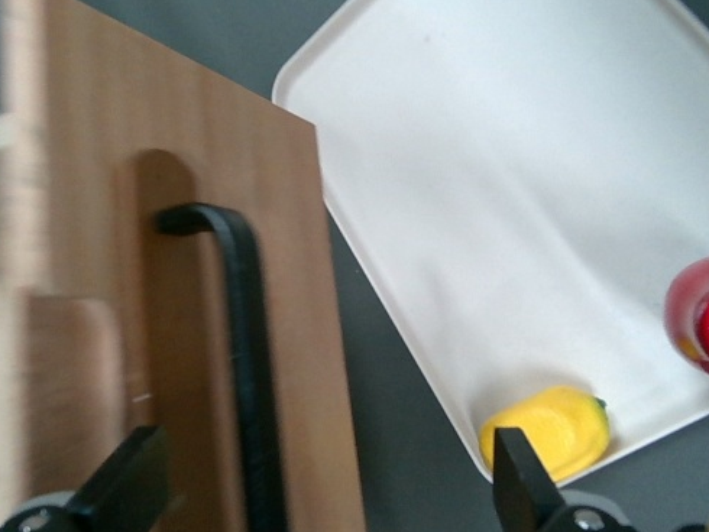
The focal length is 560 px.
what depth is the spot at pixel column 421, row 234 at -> 415 mm
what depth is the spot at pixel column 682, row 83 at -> 333 mm
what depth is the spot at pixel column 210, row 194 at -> 181 mm
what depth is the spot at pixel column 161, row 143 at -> 166 mm
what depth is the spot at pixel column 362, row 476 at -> 433 mm
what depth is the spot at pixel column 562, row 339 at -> 364 mm
